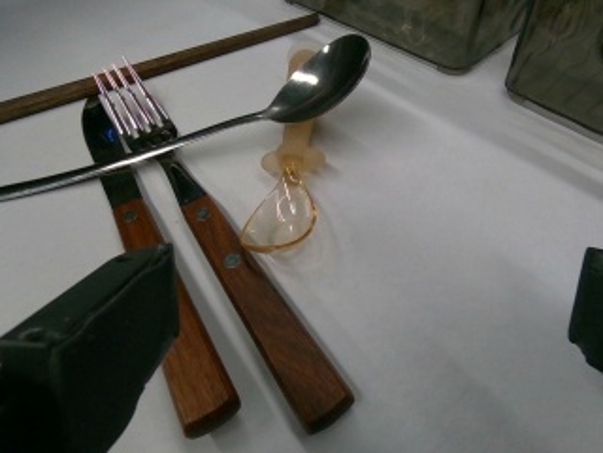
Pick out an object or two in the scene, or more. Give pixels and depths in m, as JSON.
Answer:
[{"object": "fork", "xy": [206, 227], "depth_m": 0.157}]

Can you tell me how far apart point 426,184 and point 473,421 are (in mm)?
90

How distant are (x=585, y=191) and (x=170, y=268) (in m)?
0.153

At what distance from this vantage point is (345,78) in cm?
16.2

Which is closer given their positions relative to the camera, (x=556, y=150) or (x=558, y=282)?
(x=558, y=282)

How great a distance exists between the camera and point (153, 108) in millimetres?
218

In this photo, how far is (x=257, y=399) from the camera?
12.3cm

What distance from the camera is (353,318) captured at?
0.134m

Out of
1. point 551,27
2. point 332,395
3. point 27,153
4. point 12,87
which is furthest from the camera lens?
point 12,87

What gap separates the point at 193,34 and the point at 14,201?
14.6 cm

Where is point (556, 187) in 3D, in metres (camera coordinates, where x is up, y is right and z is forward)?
(0.015, 0.100, 0.153)

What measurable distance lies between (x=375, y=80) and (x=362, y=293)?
0.123 metres

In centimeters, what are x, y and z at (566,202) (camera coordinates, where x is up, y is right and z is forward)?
(0.9, 10.1, 14.8)

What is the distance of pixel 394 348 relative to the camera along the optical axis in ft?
0.413

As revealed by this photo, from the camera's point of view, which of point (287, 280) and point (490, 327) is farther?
point (287, 280)

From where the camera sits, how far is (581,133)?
0.168m

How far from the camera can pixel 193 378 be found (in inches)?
4.74

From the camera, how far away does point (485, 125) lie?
0.179 metres
